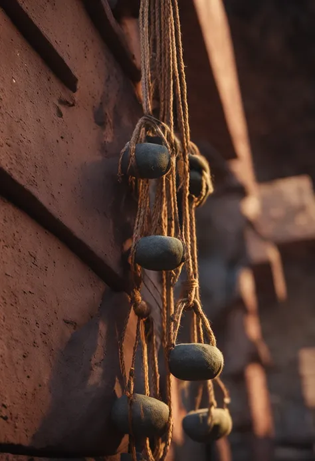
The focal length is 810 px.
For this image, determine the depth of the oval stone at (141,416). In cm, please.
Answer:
Estimated at 68.1 centimeters.
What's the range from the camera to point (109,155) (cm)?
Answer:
81.8 centimeters, roughly.
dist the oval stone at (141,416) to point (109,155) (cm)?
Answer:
Around 27.2 centimeters.
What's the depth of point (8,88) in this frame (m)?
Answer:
0.674 meters or so.
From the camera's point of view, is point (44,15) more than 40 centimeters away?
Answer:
yes
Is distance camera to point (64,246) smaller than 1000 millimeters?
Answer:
yes
